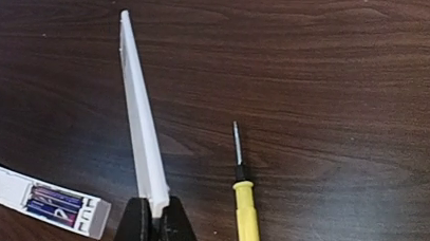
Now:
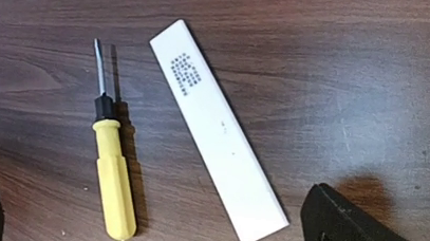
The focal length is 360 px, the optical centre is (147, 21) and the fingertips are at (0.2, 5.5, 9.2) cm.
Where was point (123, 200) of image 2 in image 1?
[255, 239]
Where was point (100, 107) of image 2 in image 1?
[241, 171]
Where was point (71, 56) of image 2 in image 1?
[203, 131]
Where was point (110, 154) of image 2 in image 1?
[249, 206]
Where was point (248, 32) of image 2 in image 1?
[346, 130]
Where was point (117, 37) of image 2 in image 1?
[247, 123]
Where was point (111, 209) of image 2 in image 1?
out of view
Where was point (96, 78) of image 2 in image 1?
[233, 151]
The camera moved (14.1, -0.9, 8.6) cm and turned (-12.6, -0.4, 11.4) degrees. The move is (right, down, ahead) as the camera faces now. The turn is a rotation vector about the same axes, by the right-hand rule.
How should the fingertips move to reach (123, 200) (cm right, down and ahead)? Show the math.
In image 1: (255, 239)
Lens distortion: too large to triangulate
Estimated depth ≈ 20.7 cm
Right of the camera ≈ -1.5 cm
Down from the camera ≈ 11.3 cm
From the fingertips = (right, down, depth) - fingertips = (-1.5, 11.3, 20.7) - (0.2, 5.5, 9.2) = (-1.7, 5.8, 11.5) cm
Would closing now pinch that exact spot? no
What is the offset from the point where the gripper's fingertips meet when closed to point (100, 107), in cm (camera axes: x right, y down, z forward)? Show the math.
In image 1: (241, 171)
Lens distortion: too large to triangulate
Estimated depth ≈ 24.2 cm
Right of the camera = (x - centre x) * depth / focal length = (100 - 147) * 24.2 / 360 = -3.2 cm
Down from the camera = (y - centre y) * depth / focal length = (107 - 21) * 24.2 / 360 = 5.8 cm
From the fingertips = (right, down, depth) - fingertips = (-3.2, 5.8, 24.2) - (0.2, 5.5, 9.2) = (-3.4, 0.3, 15.0) cm
Would closing now pinch that exact spot? no
